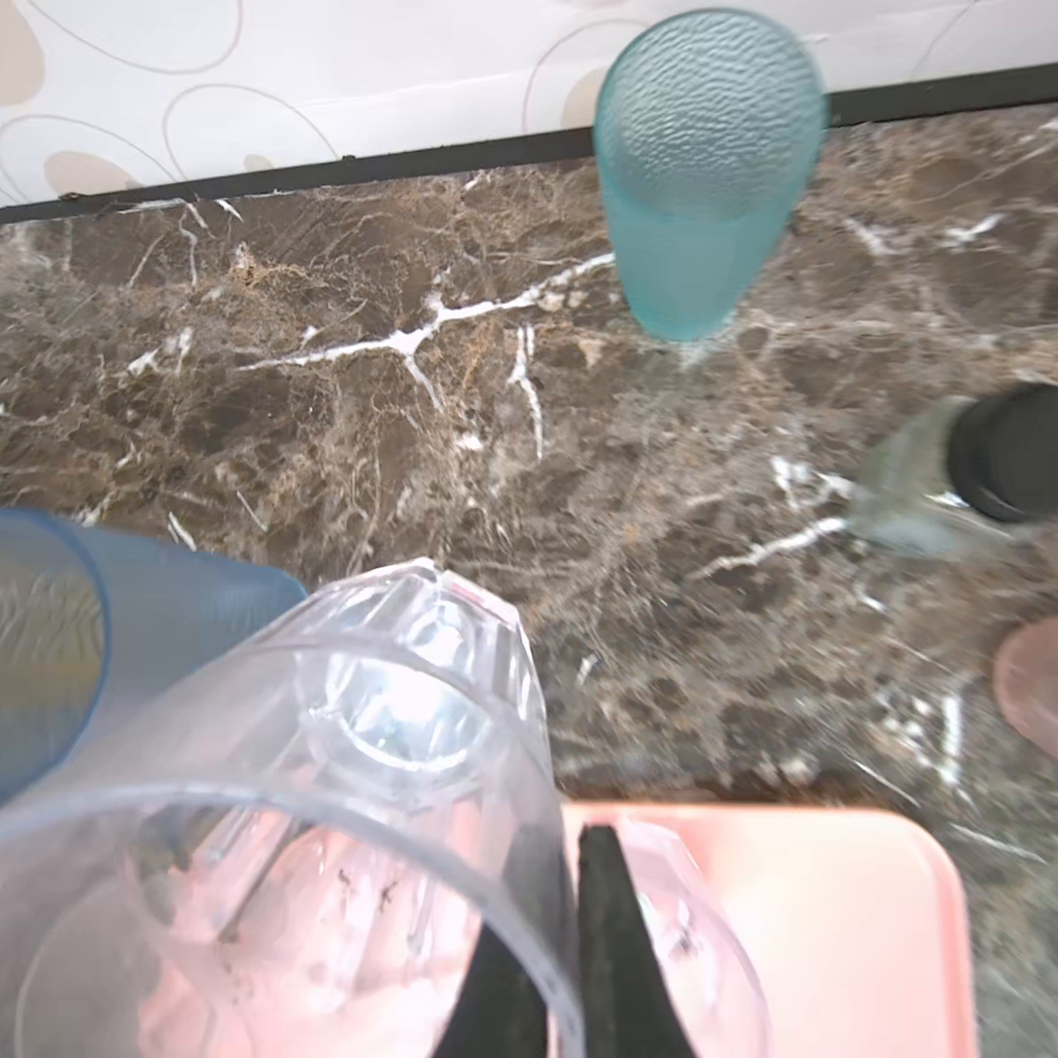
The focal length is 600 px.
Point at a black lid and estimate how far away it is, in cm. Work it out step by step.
Location: (1026, 438)
Opposite edges: (999, 393), (1046, 514)
Span in the image = sqrt((1046 - 999)**2 + (514 - 393)**2) = 130 px
Actual span ~ 3.9 cm
Depth = focal length * actual span / span in the image = 600 * 3.9 / 130 = 18.0 cm
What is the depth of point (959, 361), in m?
0.30
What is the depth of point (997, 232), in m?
0.30
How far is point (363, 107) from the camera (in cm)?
34.7
